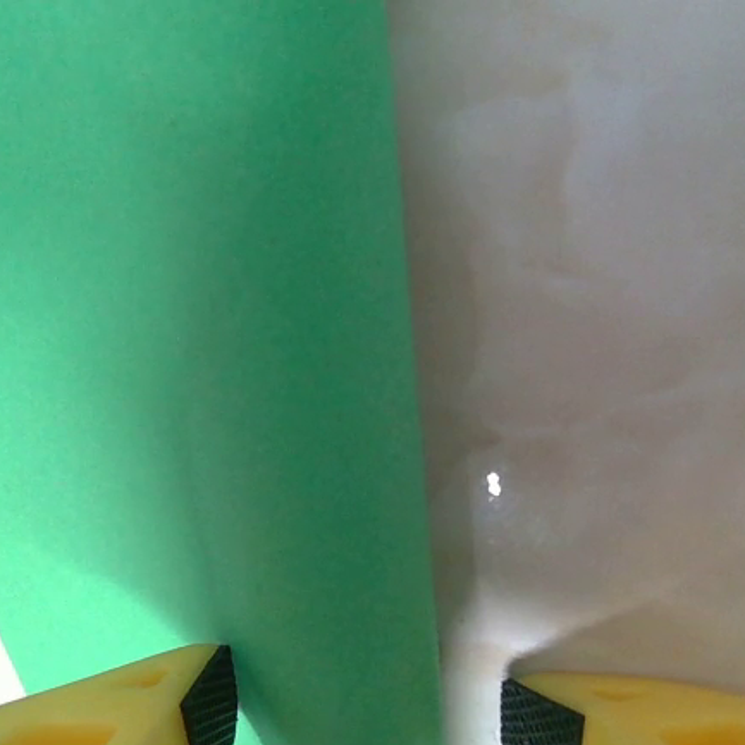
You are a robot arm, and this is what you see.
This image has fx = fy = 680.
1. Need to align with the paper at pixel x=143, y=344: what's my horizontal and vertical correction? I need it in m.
0.027m to the left and 0.048m up
